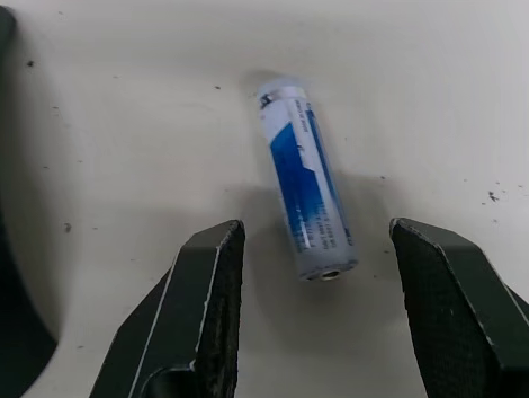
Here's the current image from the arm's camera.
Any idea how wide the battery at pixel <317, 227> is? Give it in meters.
0.012 m
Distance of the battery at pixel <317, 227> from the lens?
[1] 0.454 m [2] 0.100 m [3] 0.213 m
2
